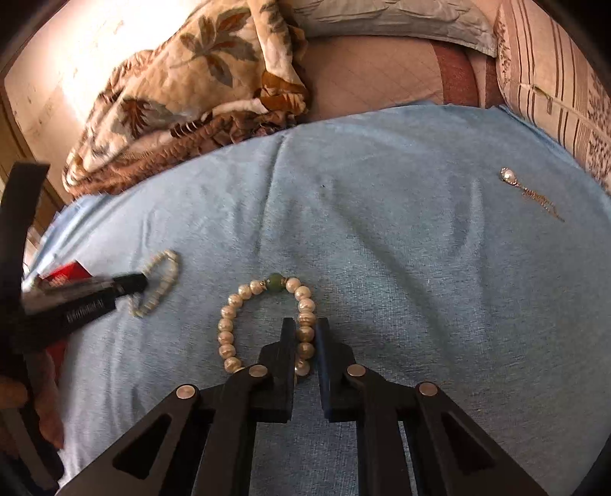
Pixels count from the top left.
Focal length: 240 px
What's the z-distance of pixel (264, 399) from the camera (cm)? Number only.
6.8
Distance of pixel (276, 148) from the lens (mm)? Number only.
279
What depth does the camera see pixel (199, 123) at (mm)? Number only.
323
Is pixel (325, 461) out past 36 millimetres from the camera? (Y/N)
Y
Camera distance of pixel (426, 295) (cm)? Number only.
11.6
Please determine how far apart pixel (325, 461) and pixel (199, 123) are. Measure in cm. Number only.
45.2
